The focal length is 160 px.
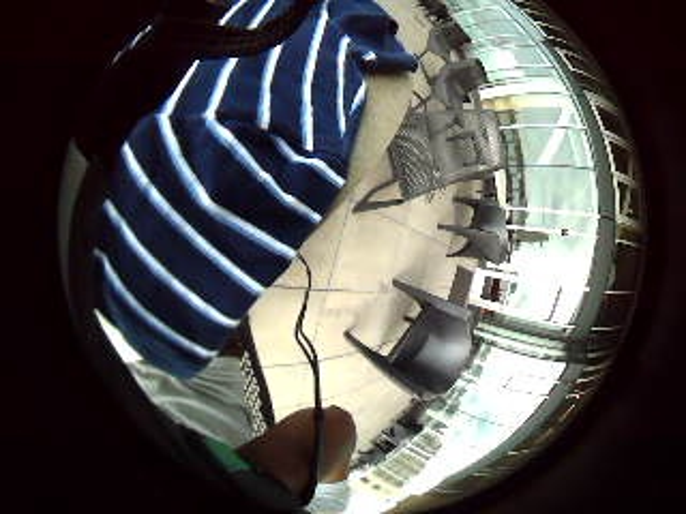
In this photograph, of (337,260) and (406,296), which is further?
(406,296)

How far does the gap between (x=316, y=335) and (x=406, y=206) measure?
124.5cm

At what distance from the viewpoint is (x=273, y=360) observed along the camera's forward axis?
0.87 m

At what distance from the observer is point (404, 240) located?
1424mm

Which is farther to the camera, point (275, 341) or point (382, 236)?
point (382, 236)

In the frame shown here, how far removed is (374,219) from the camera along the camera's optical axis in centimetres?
117.3

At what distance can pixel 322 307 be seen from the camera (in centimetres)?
104.0

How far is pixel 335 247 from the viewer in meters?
1.02

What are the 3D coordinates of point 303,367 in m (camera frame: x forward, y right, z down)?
(1.019, -0.328, 1.019)

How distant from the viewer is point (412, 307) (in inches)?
69.49

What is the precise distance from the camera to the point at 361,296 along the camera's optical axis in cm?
123.1

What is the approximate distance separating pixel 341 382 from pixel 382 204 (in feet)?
5.78

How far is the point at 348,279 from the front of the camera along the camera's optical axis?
1.12 metres

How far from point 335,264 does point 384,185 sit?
0.66m

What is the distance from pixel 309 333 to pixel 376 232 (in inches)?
33.80

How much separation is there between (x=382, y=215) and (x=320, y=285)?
2.208 ft

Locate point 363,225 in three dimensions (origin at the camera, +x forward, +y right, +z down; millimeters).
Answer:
(1127, 117, -56)

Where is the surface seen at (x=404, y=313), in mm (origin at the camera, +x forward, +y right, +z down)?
(1679, 644, 891)

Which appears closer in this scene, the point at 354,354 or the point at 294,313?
the point at 294,313

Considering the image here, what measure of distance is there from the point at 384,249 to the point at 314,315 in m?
0.72

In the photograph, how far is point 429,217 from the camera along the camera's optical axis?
5.392 ft
